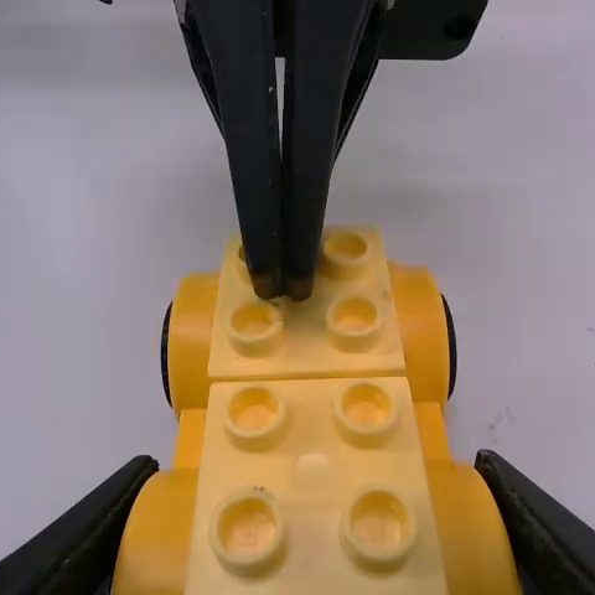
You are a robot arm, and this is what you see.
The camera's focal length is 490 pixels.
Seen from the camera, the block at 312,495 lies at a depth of 66 mm.
